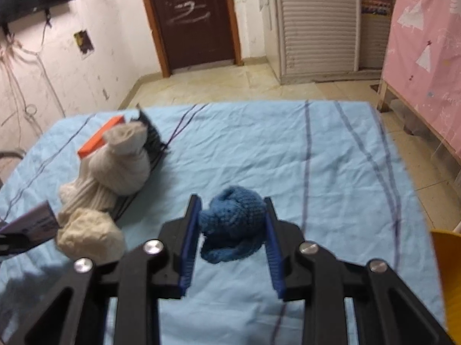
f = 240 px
Prompt: how far away is the blue knit ball from the camera in this shot
Response: 9.9cm.

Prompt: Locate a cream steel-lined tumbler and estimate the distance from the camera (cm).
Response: I'd need a view that shows the cream steel-lined tumbler, and this one doesn't.

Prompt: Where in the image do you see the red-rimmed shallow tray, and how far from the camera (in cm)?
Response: The camera can't see the red-rimmed shallow tray from here.

Prompt: Where in the image can you see the table?
Response: (302, 156)

